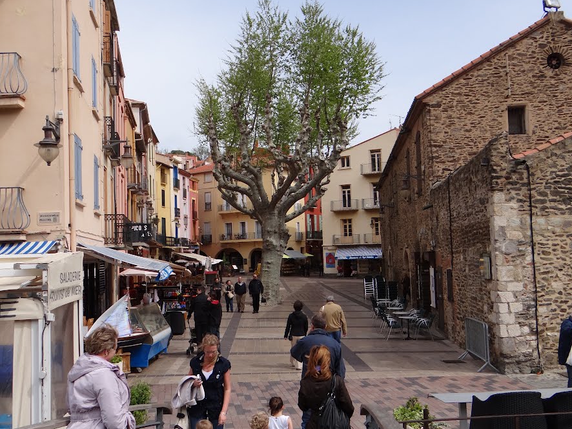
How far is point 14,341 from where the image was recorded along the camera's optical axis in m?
6.20

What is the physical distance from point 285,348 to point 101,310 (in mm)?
5924

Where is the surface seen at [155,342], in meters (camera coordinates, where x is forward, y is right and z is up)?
(13.60, -2.90, -2.84)

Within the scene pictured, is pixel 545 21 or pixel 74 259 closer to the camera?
pixel 74 259

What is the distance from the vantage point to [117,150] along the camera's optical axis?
70.2ft

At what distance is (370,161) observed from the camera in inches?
2274

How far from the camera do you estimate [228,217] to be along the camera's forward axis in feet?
221

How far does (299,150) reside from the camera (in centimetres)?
2577

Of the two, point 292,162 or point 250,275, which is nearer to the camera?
point 292,162

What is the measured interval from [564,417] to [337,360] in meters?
2.30

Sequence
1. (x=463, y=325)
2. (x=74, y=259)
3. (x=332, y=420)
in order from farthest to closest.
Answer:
(x=463, y=325)
(x=74, y=259)
(x=332, y=420)

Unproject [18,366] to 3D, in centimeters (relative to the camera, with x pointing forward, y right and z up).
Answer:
(615, -270, -153)

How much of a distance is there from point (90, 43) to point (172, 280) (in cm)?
1324

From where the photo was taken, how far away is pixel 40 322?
20.5 ft

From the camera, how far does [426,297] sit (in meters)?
22.5

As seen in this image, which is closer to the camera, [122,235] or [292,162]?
[122,235]

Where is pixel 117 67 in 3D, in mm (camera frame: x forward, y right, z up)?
(23679, -6523, 5687)

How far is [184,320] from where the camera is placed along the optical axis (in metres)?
20.1

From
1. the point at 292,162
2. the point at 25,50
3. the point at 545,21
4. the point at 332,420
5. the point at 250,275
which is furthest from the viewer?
the point at 250,275

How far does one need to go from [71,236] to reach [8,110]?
272cm

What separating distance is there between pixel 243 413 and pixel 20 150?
6.62 metres

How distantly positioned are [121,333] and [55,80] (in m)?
5.11

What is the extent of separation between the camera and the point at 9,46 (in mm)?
11829
